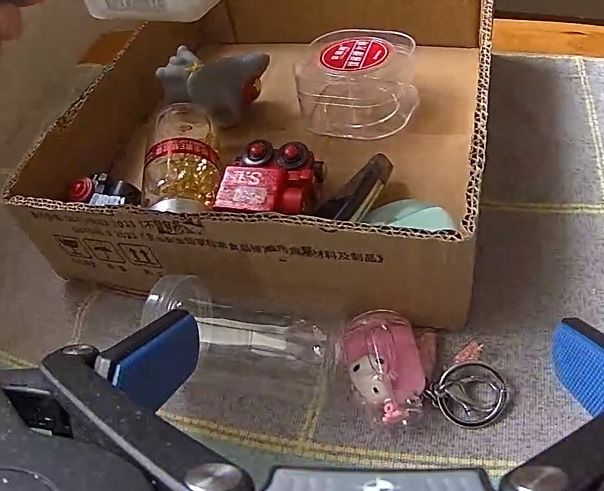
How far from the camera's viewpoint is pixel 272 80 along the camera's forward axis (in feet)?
1.327

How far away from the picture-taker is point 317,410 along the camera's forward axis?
10.18 inches

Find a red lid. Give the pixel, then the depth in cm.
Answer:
(360, 84), 32.2 cm

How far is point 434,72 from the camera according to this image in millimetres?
378

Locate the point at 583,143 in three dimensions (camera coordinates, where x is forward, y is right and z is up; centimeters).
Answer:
(32.6, 18.5, 6.6)

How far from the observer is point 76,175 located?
33.7 cm

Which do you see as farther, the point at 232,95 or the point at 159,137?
the point at 232,95

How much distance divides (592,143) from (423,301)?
0.183 metres

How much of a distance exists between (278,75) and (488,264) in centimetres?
21.9

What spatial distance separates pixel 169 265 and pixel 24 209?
9.0 centimetres

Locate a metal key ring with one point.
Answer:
(471, 395)

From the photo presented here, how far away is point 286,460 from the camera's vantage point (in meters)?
0.246

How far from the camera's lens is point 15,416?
0.072 metres

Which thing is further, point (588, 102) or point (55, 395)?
point (588, 102)

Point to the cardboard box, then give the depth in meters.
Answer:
(263, 254), 0.247 meters

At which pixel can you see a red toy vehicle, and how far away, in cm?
(271, 180), 29.3 cm

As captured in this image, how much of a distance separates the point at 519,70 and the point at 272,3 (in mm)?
204

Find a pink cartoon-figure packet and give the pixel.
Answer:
(386, 365)

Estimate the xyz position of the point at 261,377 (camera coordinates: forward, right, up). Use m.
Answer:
(0.276, -0.021, -0.067)

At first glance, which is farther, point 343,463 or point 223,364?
point 223,364

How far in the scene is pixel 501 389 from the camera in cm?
24.0

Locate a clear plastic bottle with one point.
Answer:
(241, 335)

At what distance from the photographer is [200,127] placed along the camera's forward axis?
321 millimetres
